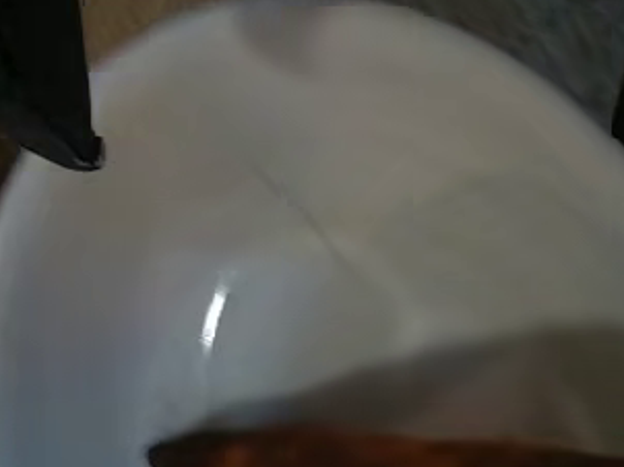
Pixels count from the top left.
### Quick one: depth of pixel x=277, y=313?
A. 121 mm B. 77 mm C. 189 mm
C

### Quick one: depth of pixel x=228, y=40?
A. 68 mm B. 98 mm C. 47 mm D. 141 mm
D

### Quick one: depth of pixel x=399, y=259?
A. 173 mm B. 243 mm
A

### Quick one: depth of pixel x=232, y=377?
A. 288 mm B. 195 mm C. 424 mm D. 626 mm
B

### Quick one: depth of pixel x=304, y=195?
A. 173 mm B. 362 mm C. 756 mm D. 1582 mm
A

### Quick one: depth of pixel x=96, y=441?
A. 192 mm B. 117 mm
A

